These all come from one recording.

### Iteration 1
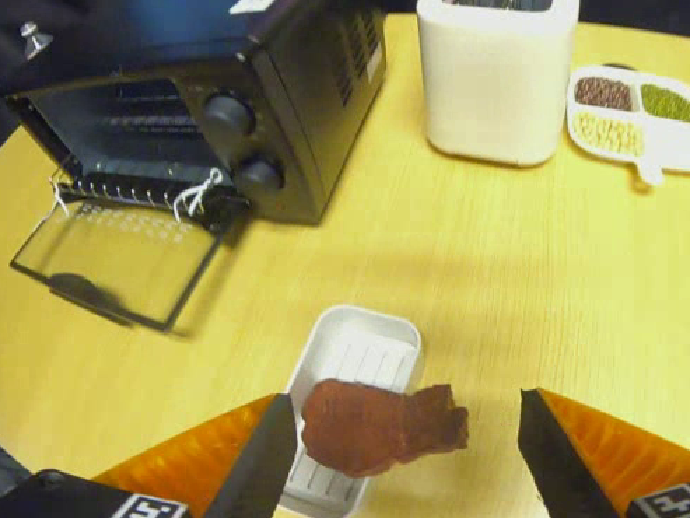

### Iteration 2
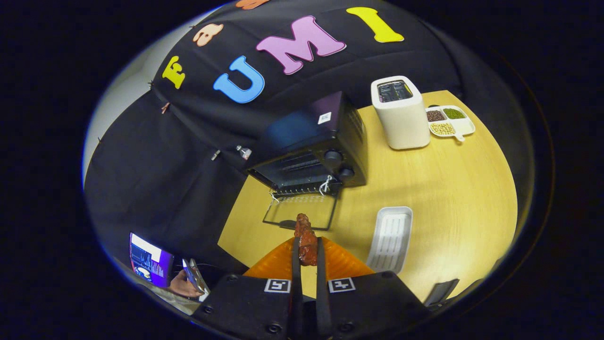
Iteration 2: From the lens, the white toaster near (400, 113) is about 27.1 cm away.

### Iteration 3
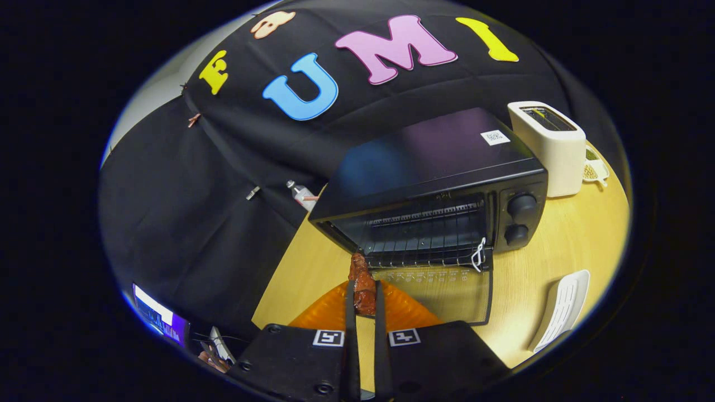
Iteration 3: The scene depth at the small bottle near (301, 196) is 61.2 cm.

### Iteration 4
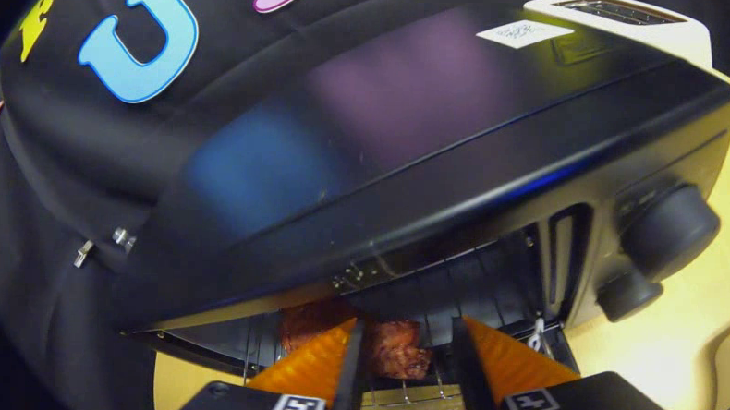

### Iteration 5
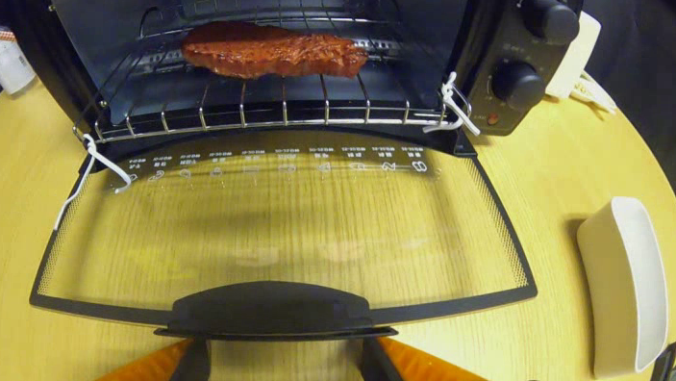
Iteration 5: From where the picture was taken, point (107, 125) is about 18.0 cm away.
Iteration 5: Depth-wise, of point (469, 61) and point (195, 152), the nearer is point (469, 61).
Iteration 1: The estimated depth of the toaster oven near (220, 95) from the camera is 27.5 cm.
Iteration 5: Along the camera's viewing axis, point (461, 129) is 21.4 cm out.
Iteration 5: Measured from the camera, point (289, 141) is 22.2 cm away.
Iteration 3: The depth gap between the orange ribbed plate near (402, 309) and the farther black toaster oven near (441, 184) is 9.1 cm.
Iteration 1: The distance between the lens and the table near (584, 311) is 29.8 cm.
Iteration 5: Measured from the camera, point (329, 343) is 14.3 cm away.
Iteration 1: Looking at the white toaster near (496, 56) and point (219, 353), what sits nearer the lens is the white toaster near (496, 56).
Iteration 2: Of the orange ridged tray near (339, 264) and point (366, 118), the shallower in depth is the orange ridged tray near (339, 264).
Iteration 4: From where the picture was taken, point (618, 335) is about 13.2 cm away.
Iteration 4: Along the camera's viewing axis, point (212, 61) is 49.3 cm out.
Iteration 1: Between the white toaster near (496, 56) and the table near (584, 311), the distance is 22.6 cm.
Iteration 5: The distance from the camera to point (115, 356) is 12.5 cm.
